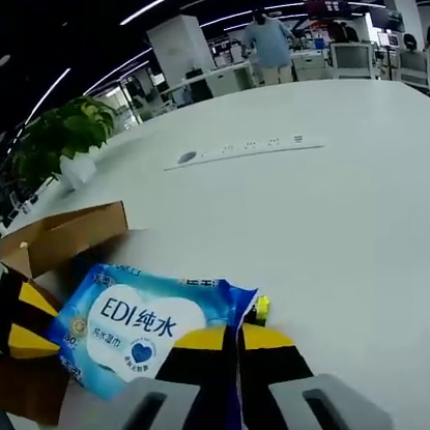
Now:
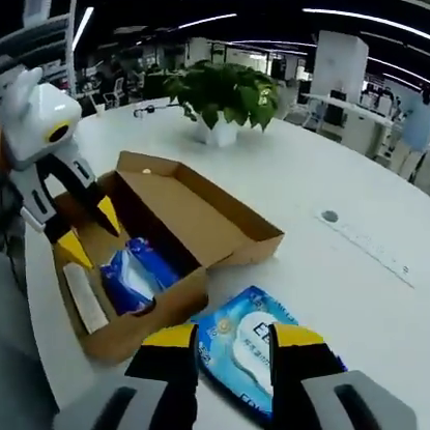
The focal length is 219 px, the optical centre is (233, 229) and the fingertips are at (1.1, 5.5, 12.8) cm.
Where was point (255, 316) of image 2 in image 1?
[103, 296]
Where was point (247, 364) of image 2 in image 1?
[100, 356]
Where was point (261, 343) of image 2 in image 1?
[111, 324]
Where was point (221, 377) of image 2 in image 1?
[93, 387]
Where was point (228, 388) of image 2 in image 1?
[102, 395]
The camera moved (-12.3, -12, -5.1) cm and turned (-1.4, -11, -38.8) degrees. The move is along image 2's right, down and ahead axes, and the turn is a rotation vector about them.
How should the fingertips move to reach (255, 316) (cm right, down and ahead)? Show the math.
Same point in image 1: (103, 296)
Lens distortion: too large to triangulate
Depth by eye ≈ 23.9 cm
Right of the camera ≈ 2.6 cm
Down from the camera ≈ 10.2 cm
From the fingertips = (right, down, depth) - fingertips = (2.6, 10.2, 23.9) - (1.1, 5.5, 12.8) = (1.5, 4.7, 11.1) cm
Between the fingers? no
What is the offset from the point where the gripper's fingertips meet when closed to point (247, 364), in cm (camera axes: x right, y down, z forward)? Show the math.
Same point in image 1: (100, 356)
Lens distortion: too large to triangulate
Depth by eye ≈ 19.0 cm
Right of the camera ≈ 1.4 cm
Down from the camera ≈ 13.6 cm
From the fingertips = (right, down, depth) - fingertips = (1.4, 13.6, 19.0) - (1.1, 5.5, 12.8) = (0.3, 8.1, 6.2) cm
Between the fingers? no
